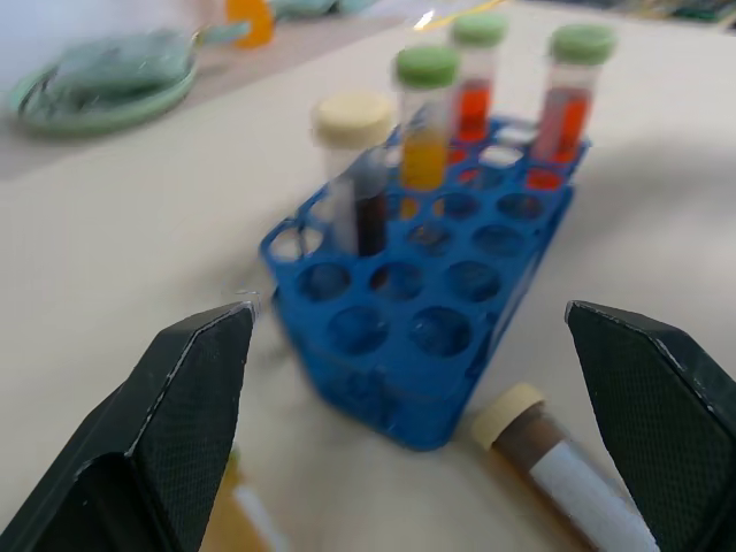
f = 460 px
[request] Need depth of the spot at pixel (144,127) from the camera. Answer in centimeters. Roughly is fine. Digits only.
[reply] 48
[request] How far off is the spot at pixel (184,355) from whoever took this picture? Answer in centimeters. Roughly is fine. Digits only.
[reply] 7
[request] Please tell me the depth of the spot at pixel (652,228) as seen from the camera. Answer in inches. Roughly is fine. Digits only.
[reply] 12
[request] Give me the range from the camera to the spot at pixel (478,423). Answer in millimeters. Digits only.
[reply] 194
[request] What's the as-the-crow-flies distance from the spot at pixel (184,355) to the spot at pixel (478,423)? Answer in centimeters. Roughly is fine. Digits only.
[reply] 15
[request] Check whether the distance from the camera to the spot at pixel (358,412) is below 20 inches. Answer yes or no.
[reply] yes
